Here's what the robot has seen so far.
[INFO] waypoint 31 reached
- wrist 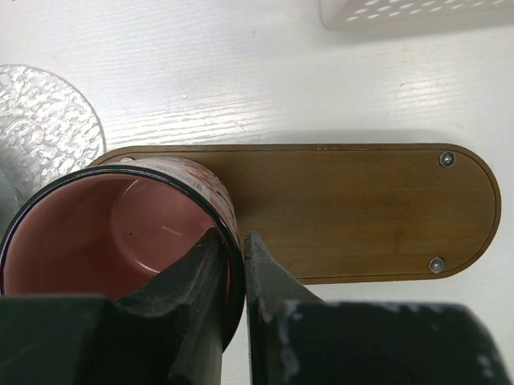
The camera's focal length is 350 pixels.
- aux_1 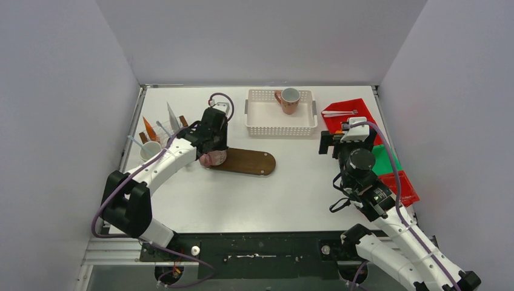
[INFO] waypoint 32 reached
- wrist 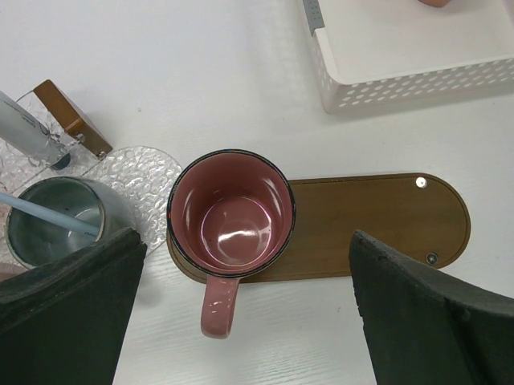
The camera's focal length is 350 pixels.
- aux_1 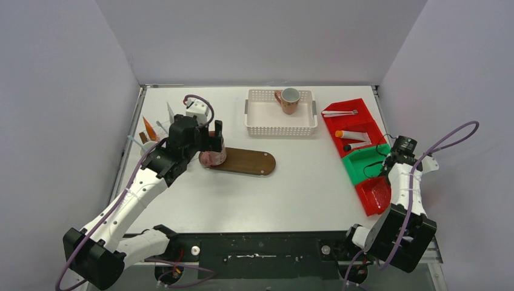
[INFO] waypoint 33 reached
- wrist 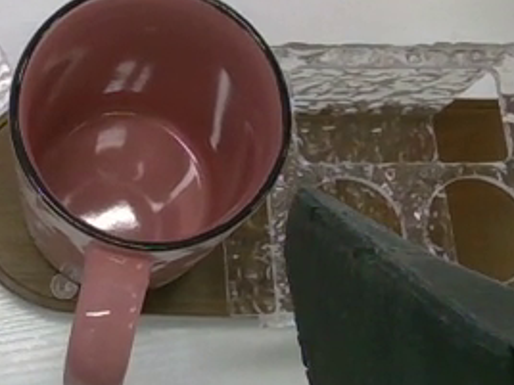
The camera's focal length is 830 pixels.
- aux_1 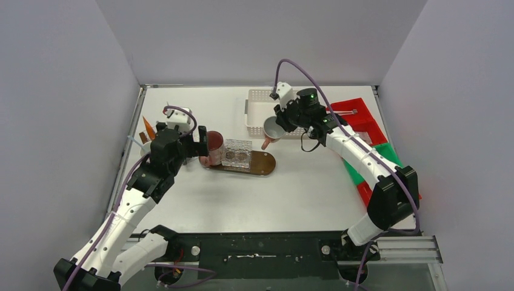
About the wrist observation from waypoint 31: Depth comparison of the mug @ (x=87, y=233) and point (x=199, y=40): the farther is point (x=199, y=40).
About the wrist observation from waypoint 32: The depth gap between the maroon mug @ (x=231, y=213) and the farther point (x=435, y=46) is 84 mm.
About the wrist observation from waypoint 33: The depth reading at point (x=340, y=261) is 125 mm.
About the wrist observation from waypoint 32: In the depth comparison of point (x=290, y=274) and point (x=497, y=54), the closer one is point (x=290, y=274).
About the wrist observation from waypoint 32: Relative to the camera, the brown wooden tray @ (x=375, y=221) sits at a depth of 354 mm.
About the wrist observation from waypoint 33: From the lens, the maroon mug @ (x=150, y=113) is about 353 mm away.
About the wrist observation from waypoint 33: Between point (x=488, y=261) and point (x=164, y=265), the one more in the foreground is point (x=164, y=265).
